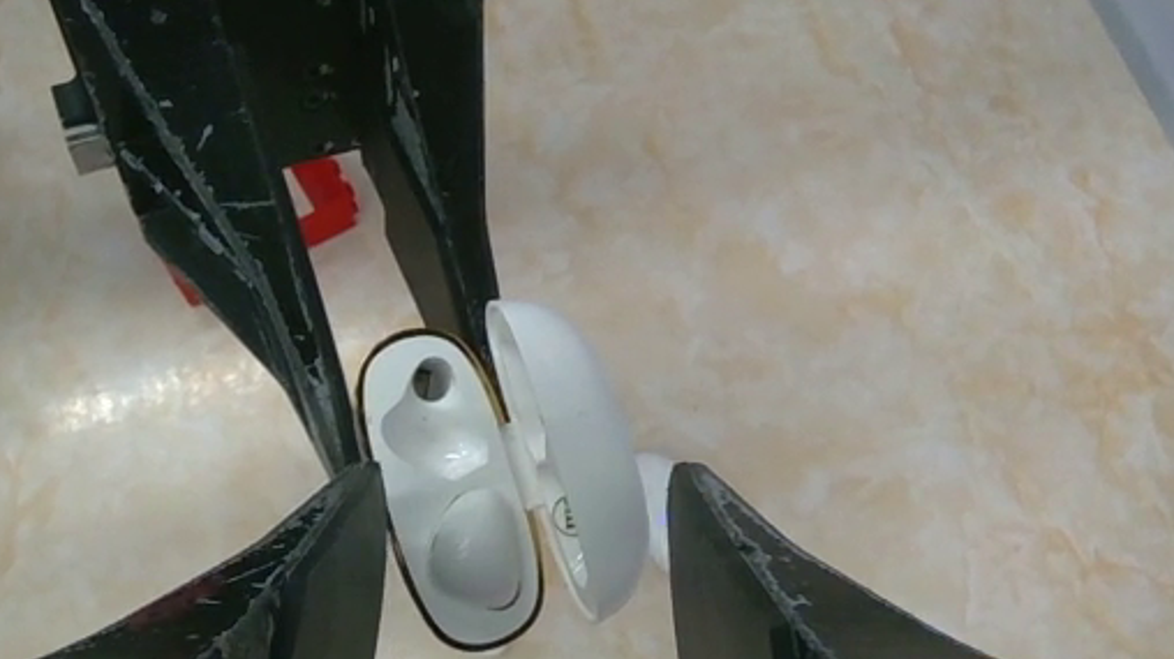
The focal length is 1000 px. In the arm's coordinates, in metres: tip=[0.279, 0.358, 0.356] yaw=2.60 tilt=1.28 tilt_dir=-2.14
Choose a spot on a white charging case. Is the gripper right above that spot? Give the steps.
White charging case: at (502, 454)
Where the gripper would land: (525, 497)
Gap right in the picture ≈ -0.004 m
Gap up in the picture ≈ 0.008 m
Picture right, in the arm's axes = (cos(yaw), sin(yaw)) = (cos(2.60), sin(2.60)) = (-0.857, 0.516)
Picture up, in the arm's axes = (-sin(yaw), cos(yaw)) = (-0.516, -0.857)
Move = gap right × picture right + gap up × picture up = -0.004 × (-0.857, 0.516) + 0.008 × (-0.516, -0.857) = (-0.001, -0.009) m
Goal = tip + move = (0.279, 0.358) + (-0.001, -0.009) = (0.278, 0.349) m
Distance to move = √((-0.001)² + (-0.009)²) = 0.009 m
Lined up (within 0.02 m)? 0.009 < 0.02, so yes
